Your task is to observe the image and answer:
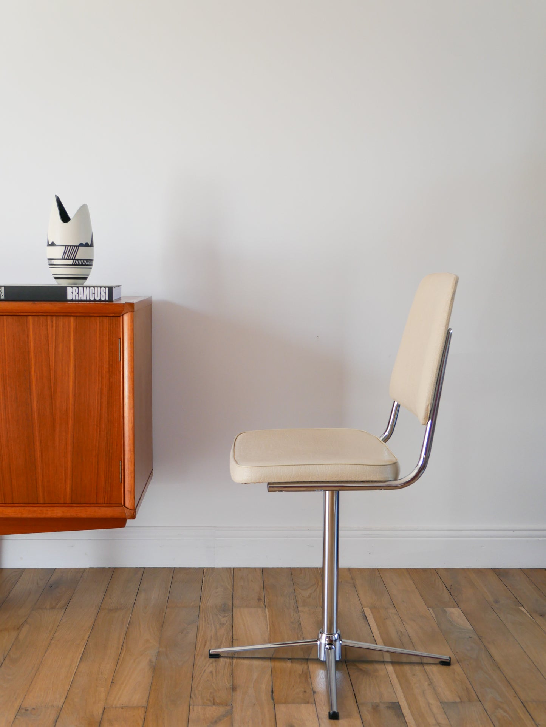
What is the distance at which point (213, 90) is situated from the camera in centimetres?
204

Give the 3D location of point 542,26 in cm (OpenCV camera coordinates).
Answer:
(90, -112, 205)

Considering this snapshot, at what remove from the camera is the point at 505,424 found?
222cm

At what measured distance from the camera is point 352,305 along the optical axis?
215 cm

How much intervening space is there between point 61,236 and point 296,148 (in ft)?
2.73

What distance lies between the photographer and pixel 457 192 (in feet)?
6.95

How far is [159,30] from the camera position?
6.61ft

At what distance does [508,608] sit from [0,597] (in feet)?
5.29

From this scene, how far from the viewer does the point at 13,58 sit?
6.60ft

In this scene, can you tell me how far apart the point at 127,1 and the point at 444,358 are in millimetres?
1553

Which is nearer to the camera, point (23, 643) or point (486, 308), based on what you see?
point (23, 643)

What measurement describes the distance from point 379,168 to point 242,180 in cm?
47

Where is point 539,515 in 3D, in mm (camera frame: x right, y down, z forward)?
(975, 557, 2252)

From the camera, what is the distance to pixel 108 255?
6.89 feet

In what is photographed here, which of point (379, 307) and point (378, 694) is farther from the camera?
point (379, 307)

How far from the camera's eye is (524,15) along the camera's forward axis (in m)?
2.04

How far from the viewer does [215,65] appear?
2.03m

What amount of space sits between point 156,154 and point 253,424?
98 cm

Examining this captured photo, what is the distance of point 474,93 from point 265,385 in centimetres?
122

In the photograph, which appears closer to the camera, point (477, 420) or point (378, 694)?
point (378, 694)

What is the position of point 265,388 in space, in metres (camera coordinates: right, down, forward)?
(-0.03, 0.09, 2.17)
